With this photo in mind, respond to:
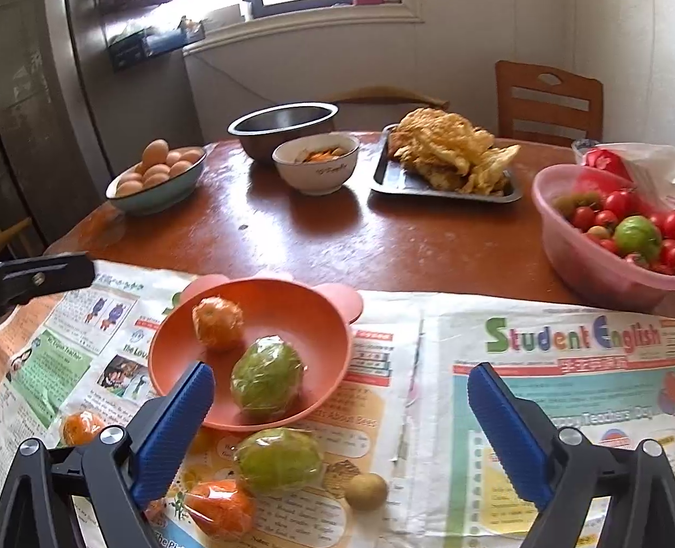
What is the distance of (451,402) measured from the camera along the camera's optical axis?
0.673ft

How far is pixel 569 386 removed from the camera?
0.637 ft

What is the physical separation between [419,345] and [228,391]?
0.480 feet

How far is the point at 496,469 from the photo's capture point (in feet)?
0.541

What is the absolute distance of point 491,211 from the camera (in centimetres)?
37.8

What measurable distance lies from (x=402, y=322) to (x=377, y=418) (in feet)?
0.279

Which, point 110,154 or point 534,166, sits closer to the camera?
point 534,166

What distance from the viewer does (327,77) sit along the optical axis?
3.592 feet

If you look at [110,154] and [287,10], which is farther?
[287,10]

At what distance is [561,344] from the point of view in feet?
0.711

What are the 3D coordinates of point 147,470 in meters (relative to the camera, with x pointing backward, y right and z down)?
(-0.063, -0.048, 0.049)

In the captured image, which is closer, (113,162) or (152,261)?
(152,261)

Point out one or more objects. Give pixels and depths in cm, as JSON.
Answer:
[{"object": "wrapped green fruit", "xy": [266, 379], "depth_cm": 19.2}, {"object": "orange plastic bowl", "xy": [170, 347], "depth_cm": 24.2}]

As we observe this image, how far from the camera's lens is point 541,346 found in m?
0.220

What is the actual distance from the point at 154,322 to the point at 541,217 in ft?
1.488

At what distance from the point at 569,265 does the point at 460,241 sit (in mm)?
121

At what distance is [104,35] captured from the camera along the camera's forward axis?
59.5 cm

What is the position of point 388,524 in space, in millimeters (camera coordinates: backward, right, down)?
(-150, 29, 144)
